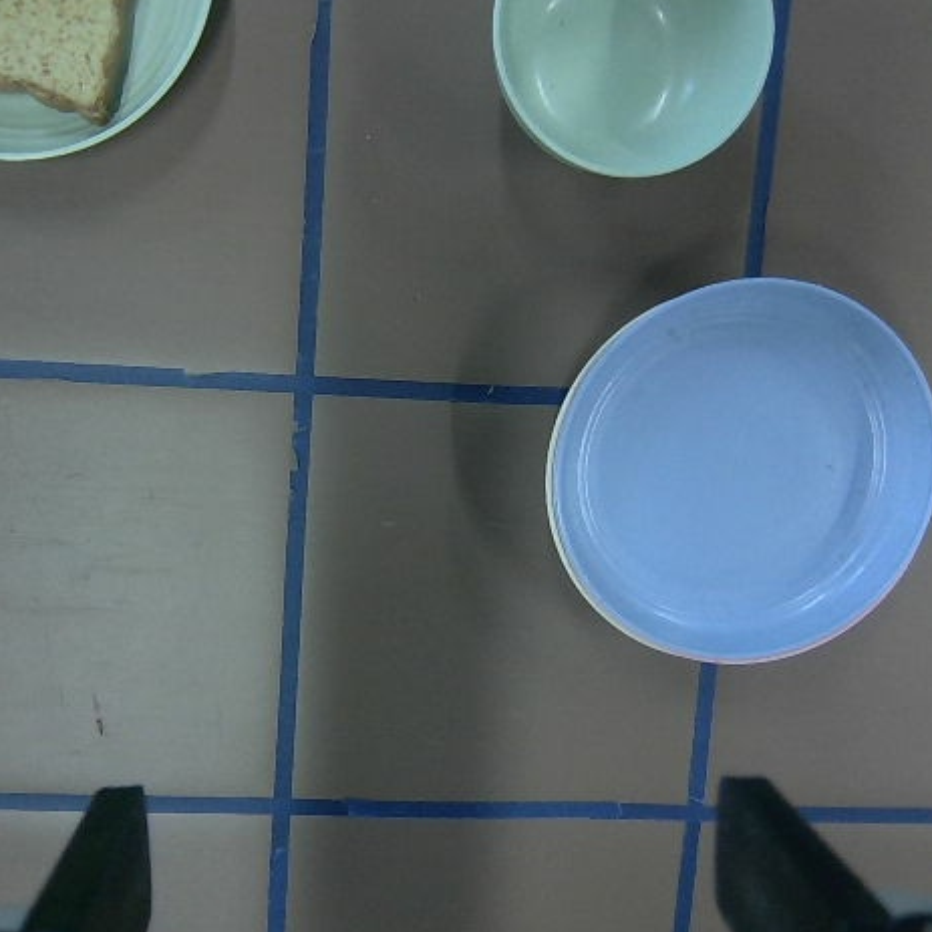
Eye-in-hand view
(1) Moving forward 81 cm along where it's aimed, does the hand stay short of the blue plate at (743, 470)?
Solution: no
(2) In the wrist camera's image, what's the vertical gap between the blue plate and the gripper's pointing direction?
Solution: 1.6 cm up
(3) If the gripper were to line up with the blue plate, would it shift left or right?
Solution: right
